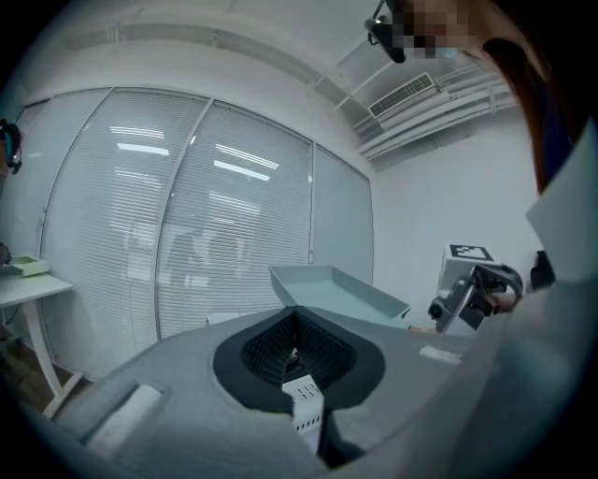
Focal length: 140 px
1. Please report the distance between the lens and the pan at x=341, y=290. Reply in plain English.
The distance between the lens and the pan at x=341, y=290 is 28 centimeters.
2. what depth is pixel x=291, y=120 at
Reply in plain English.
Pixel x=291, y=120 has a depth from the camera of 125 centimeters.
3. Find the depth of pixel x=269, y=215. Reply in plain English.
Pixel x=269, y=215 lies at roughly 103 centimeters from the camera.
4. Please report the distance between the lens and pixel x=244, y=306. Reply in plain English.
The camera sees pixel x=244, y=306 at a depth of 86 centimeters.
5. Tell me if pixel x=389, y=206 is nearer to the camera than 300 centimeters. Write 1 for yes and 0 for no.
1
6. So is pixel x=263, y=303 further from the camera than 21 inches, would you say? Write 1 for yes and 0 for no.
1
